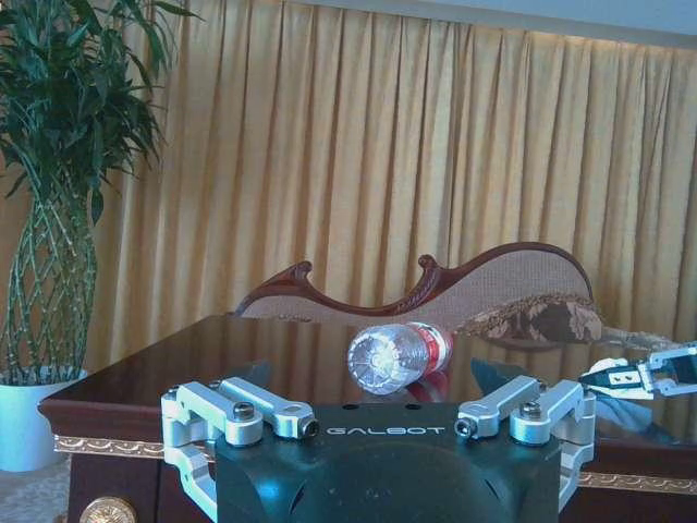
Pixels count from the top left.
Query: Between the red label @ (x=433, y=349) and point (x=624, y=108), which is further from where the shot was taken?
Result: Probably point (x=624, y=108).
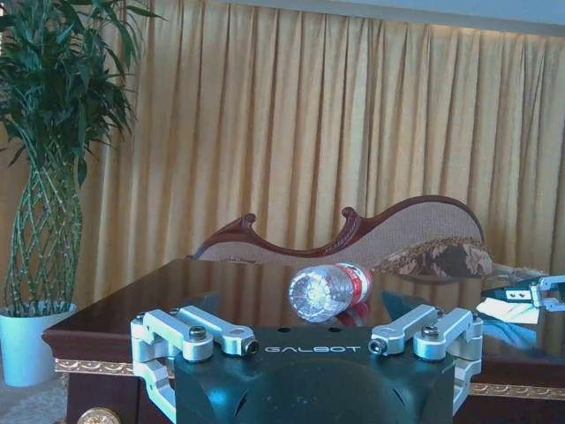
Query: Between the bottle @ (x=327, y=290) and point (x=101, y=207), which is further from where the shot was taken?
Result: Probably point (x=101, y=207).
